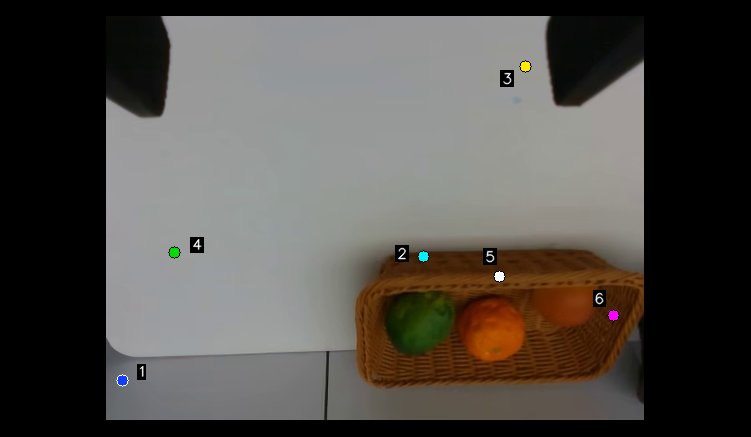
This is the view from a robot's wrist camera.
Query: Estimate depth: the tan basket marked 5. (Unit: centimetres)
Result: 48.1 cm
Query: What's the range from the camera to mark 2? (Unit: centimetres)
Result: 53.5 cm
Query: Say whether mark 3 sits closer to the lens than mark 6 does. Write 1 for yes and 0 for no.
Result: 1
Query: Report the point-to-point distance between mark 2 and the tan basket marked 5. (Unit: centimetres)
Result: 8.6 cm
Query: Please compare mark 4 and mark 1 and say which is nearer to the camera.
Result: mark 4
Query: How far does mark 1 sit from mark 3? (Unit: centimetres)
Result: 57.5 cm
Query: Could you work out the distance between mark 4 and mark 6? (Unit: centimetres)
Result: 46.3 cm
